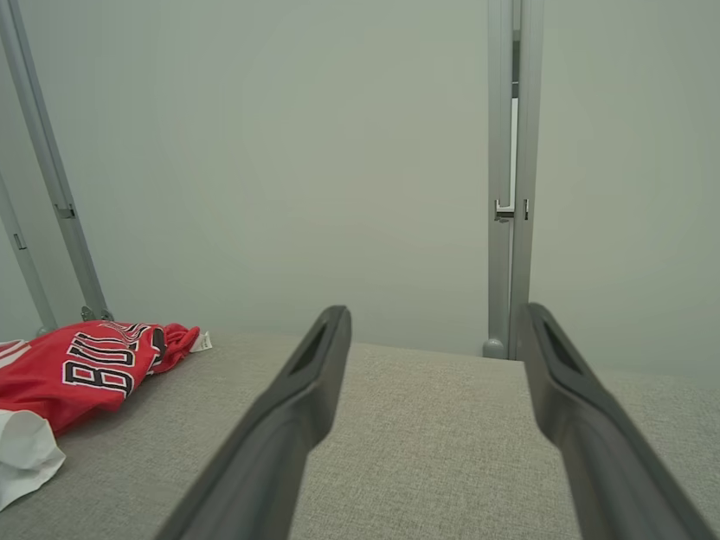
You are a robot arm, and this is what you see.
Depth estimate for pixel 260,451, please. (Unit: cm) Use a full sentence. The camera sees pixel 260,451 at a depth of 7.2 cm.
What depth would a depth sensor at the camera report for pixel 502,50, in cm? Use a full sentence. From where the picture was taken, pixel 502,50 is about 56.7 cm away.
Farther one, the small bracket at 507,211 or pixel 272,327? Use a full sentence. Of the small bracket at 507,211 and pixel 272,327, the more remote from the camera is pixel 272,327.
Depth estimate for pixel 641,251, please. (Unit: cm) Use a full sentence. Pixel 641,251 is at a depth of 57.1 cm.
